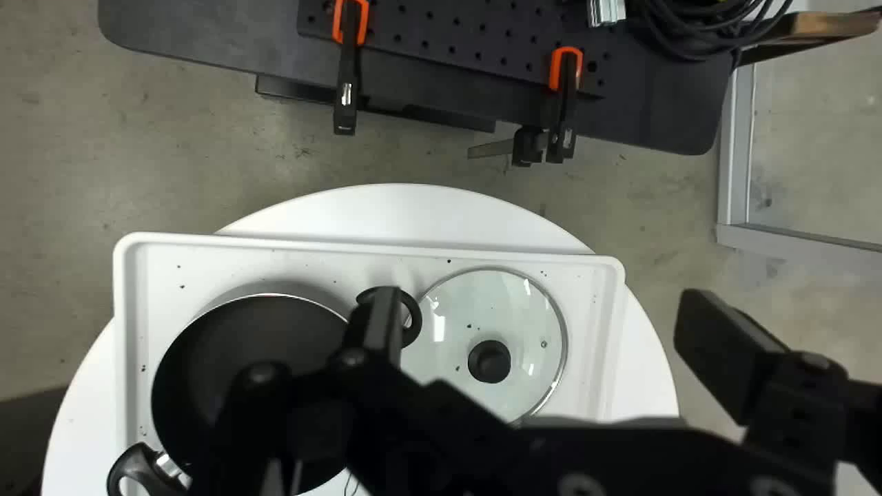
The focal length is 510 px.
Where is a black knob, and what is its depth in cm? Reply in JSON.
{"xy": [488, 357], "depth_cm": 68.5}
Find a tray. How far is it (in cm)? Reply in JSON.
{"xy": [176, 269], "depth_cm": 64.0}
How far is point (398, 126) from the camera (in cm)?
147.4
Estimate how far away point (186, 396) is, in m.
0.622
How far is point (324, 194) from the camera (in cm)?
66.1
